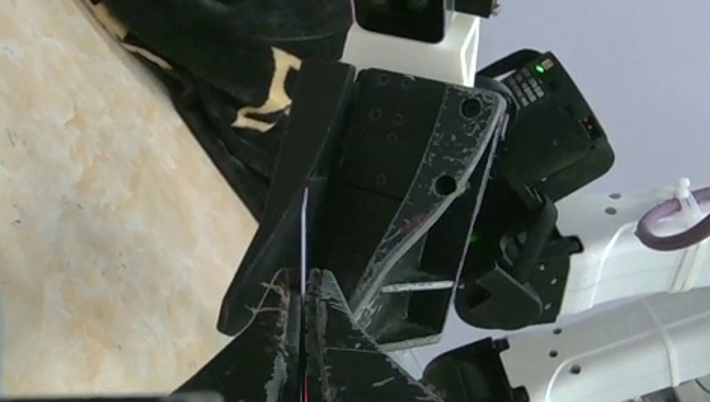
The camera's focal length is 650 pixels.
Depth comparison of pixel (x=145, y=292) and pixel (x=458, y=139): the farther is pixel (x=145, y=292).
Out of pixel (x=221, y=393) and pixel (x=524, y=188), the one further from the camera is pixel (x=524, y=188).
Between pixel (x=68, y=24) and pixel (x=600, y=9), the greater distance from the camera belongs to pixel (x=600, y=9).
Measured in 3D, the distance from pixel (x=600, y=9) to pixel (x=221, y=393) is 0.719 meters.
